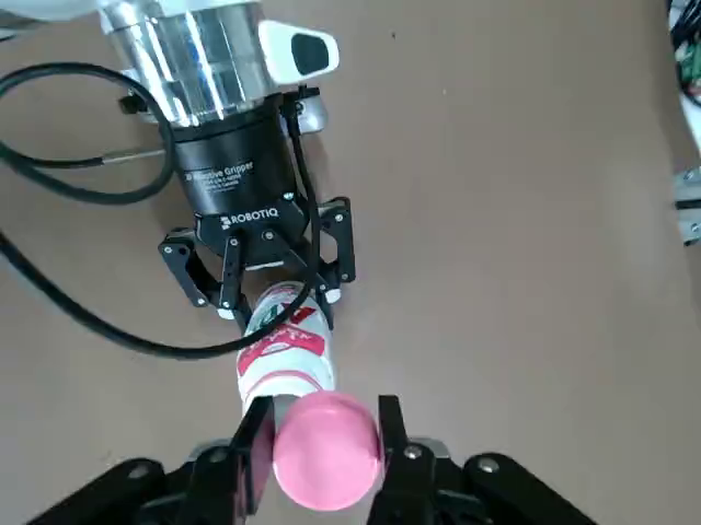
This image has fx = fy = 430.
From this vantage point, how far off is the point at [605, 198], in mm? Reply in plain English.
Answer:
Estimated at 429 mm.
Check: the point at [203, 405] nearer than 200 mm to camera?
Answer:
No
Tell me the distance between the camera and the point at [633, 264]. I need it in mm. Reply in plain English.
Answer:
About 439 mm.
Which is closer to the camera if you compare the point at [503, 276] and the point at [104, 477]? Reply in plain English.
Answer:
Going with the point at [104, 477].
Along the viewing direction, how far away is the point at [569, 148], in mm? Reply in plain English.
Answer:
419 mm, roughly.
